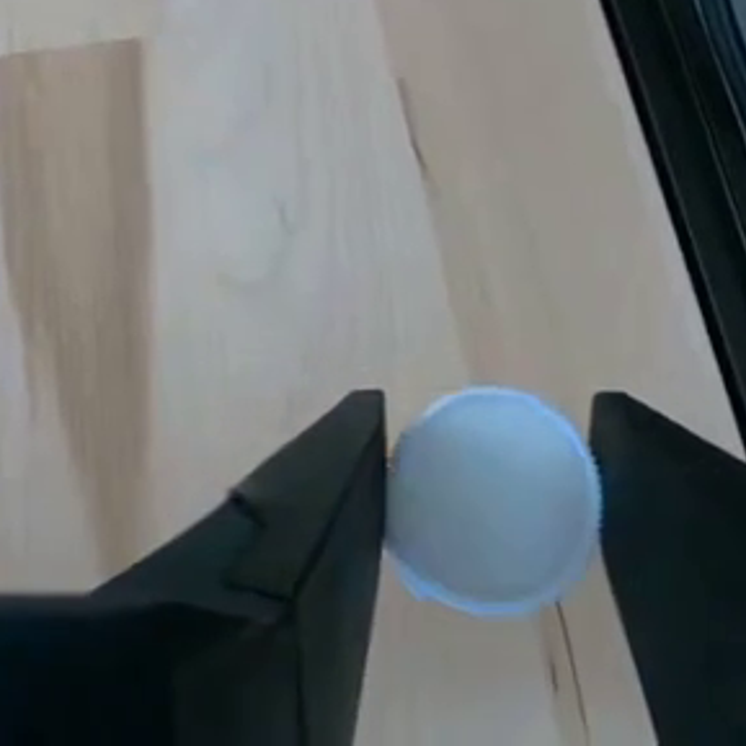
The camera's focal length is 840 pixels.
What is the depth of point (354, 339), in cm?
16.9
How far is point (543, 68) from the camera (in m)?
0.190
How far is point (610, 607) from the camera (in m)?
0.162
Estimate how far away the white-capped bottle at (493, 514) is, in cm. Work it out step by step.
Physical span ≈ 2.6 cm
Opposite edges: (487, 616), (502, 389)
Span in the image = sqrt((502 - 487)^2 + (616 - 389)^2) = 227 px
Depth = focal length * physical span / span in the image = 840 * 2.6 / 227 = 9.6 cm
